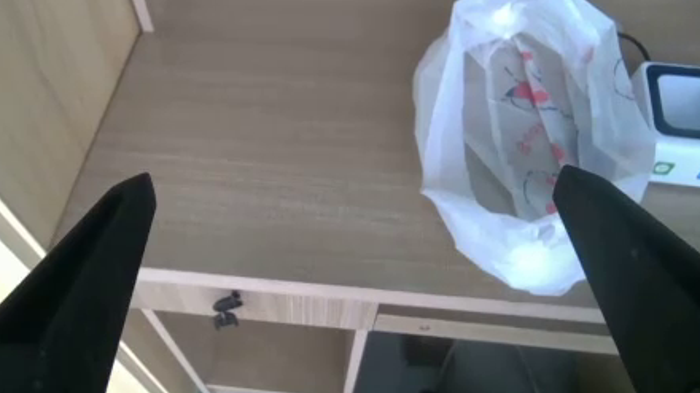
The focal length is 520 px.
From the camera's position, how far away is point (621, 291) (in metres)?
0.108

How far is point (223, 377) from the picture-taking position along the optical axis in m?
1.001

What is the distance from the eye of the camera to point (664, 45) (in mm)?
702

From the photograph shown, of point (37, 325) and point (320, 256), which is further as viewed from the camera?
point (320, 256)

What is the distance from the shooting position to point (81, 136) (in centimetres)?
52.9

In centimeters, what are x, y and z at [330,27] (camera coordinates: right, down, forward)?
(-2.6, -21.6, 68.8)

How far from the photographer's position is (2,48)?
0.392 meters

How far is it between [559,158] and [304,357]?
66.2cm

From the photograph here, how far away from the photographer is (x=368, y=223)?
20.41 inches

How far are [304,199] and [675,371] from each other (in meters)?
0.448

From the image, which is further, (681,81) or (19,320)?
(681,81)

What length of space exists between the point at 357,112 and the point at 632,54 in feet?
1.179

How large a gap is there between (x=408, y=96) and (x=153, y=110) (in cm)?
29.1

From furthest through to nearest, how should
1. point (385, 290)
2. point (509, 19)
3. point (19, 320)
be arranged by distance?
point (509, 19)
point (385, 290)
point (19, 320)

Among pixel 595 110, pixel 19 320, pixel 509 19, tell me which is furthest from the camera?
pixel 509 19

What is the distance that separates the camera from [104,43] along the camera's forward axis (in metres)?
0.562

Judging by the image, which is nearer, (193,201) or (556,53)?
(193,201)

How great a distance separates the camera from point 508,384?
45.08 inches

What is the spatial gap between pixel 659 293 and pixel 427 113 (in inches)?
16.83

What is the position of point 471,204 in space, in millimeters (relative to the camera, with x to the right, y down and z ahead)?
(97, 7, 434)

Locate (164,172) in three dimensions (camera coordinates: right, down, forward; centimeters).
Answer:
(-19.1, -2.4, 53.5)

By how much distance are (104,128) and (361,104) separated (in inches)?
11.33

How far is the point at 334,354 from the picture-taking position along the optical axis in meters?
1.050
